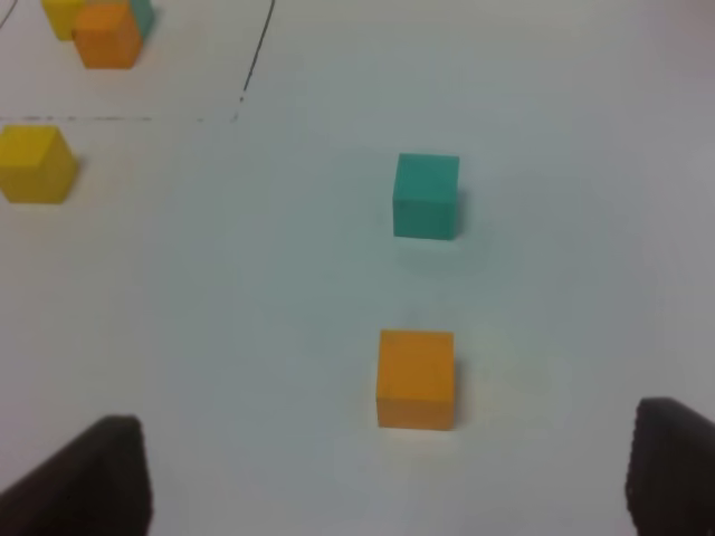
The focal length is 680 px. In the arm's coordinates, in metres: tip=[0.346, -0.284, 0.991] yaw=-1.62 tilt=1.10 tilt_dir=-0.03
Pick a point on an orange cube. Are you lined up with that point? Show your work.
Orange cube: at (416, 379)
Going straight down, the gripper lands: below the image
Error right in the image ≈ 0.028 m
Error up in the image ≈ 0.130 m
Image right, in the arm's axes = (cos(yaw), sin(yaw)) = (cos(-1.62), sin(-1.62)) = (-0.049, -0.999)
Image up, in the arm's axes = (-sin(yaw), cos(yaw)) = (0.999, -0.049)
Move = error right × image right + error up × image up = 0.028 × (-0.049, -0.999) + 0.130 × (0.999, -0.049) = (0.128, -0.034) m
Goal = tip + move = (0.346, -0.284) + (0.128, -0.034) = (0.474, -0.318) m
Distance to move = √(0.128² + (-0.034)²) = 0.132 m
Lined up (within 0.02 m)? 0.132 ≥ 0.02, so no
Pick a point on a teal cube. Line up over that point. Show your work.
Teal cube: at (425, 195)
Going straight down, the gripper lands: below the image
Error right in the image ≈ 0.042 m
Error up in the image ≈ 0.257 m
Image right, in the arm's axes = (cos(yaw), sin(yaw)) = (cos(-1.62), sin(-1.62)) = (-0.049, -0.999)
Image up, in the arm's axes = (-sin(yaw), cos(yaw)) = (0.999, -0.049)
Move = error right × image right + error up × image up = 0.042 × (-0.049, -0.999) + 0.257 × (0.999, -0.049) = (0.255, -0.055) m
Goal = tip + move = (0.346, -0.284) + (0.255, -0.055) = (0.601, -0.339) m
Distance to move = √(0.255² + (-0.055)²) = 0.261 m
Lined up before the move (within 0.02 m)? 0.261 ≥ 0.02, so no
